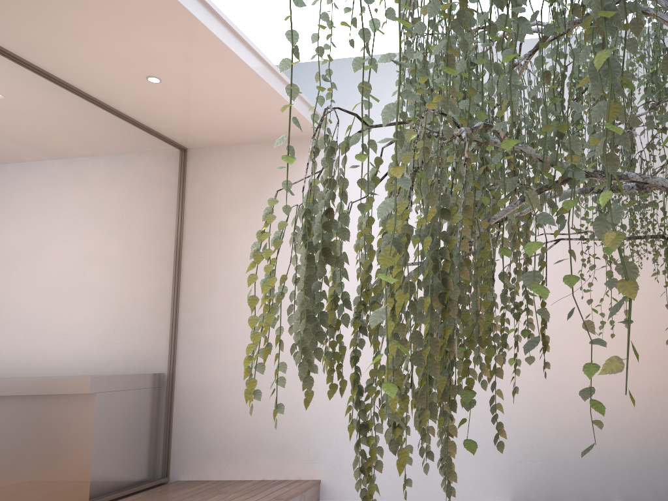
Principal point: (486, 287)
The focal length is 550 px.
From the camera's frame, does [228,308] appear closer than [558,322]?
No

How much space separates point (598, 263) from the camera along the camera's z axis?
3.70m

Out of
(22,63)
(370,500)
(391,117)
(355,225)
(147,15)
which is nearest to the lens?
(391,117)

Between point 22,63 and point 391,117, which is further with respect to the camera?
point 22,63

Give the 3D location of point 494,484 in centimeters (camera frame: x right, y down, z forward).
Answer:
(7, 130, 362)

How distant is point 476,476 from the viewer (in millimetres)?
3638

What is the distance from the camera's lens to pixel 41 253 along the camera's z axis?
118 inches

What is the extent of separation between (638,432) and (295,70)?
3.64 meters

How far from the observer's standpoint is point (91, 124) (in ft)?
11.0

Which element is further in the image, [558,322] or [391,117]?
[558,322]

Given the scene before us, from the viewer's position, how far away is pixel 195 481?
3.86 meters

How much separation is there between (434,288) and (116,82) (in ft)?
11.2

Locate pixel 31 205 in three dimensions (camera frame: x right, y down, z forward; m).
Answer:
(-2.46, -0.44, 2.95)

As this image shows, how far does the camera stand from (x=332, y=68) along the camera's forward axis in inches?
162

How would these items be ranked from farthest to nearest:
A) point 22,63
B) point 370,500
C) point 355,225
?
1. point 355,225
2. point 22,63
3. point 370,500

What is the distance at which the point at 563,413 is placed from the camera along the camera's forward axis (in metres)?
3.61

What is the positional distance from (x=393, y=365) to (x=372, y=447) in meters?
0.32

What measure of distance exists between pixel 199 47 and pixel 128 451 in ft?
8.33

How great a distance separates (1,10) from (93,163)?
997 millimetres

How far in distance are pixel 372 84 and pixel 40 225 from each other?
223cm

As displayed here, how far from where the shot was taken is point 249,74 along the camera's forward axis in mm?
3157

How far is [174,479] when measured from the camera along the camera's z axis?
391 centimetres

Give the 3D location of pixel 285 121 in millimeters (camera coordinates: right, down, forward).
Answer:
(-1423, -1149, 3784)
